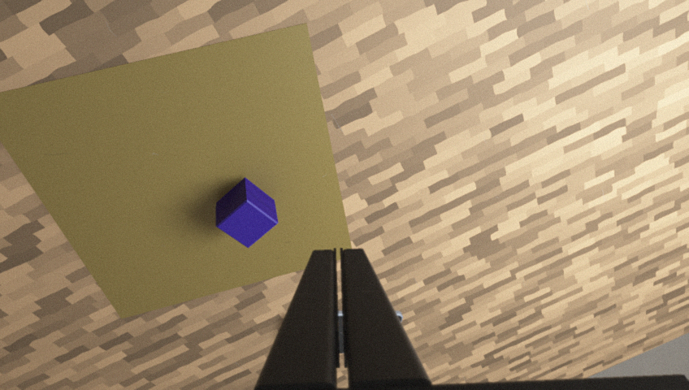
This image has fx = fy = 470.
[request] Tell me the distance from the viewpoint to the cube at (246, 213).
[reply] 426 millimeters.
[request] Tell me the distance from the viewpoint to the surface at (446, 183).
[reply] 509 millimeters.
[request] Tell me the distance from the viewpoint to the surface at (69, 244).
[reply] 451 millimeters.
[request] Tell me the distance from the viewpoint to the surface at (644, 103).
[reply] 506 millimeters.
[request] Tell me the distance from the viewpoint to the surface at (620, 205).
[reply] 589 millimeters.
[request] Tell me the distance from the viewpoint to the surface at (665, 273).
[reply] 694 millimeters.
